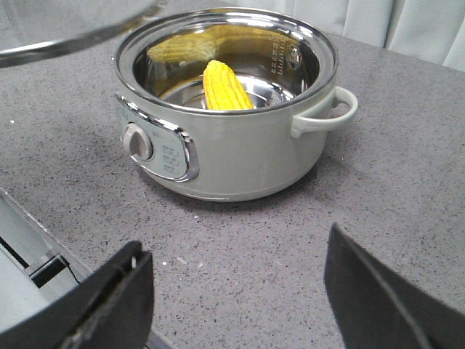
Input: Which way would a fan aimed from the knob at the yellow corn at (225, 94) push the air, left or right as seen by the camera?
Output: right
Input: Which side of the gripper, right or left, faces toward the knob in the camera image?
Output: left
